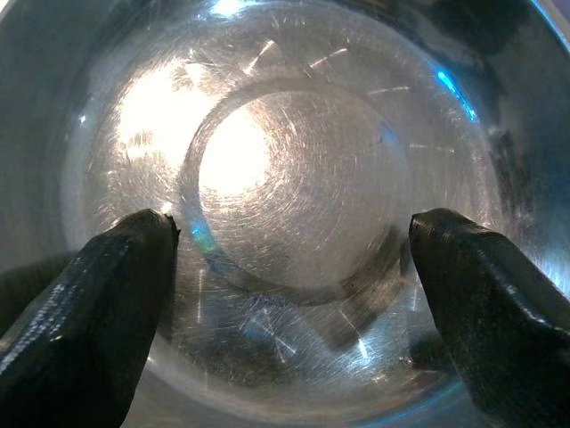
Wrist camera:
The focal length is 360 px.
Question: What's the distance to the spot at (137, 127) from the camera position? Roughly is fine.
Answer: ~12 centimeters

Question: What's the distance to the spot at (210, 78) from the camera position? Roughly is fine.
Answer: ~12 centimeters

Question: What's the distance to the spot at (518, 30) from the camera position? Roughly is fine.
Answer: ~11 centimeters

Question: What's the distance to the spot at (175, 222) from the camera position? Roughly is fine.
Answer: ~11 centimeters

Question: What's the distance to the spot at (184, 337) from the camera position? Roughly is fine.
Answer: ~10 centimeters

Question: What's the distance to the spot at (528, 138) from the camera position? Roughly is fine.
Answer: ~12 centimeters

